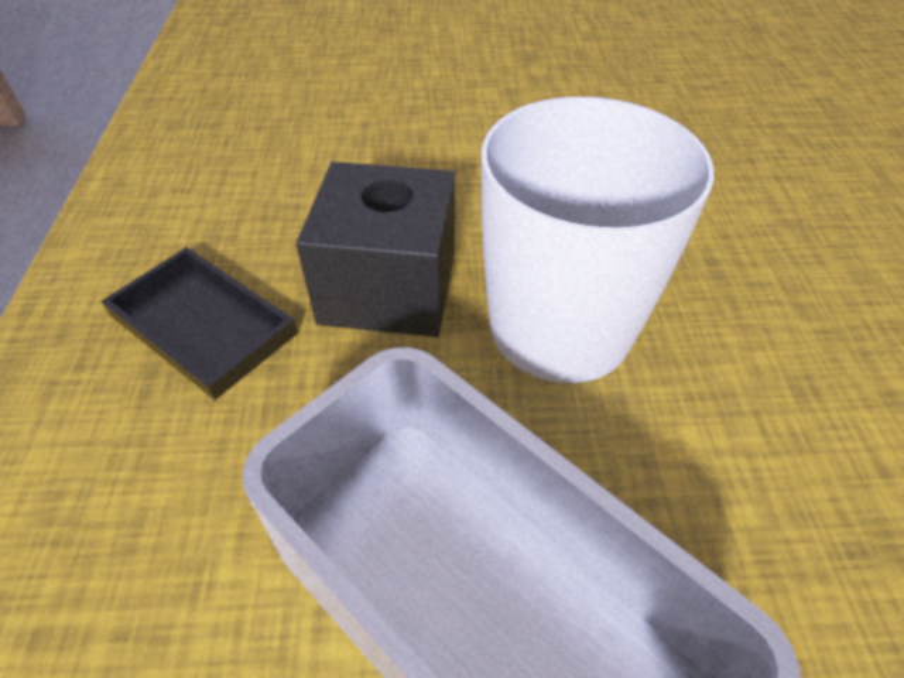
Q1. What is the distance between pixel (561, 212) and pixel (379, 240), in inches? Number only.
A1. 3.9

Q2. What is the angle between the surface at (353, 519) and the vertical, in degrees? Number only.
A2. 90

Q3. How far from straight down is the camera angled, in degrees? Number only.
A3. 40

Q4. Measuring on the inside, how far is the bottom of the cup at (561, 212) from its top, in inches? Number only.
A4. 3.7

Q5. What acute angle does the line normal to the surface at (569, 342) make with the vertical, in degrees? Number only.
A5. 84

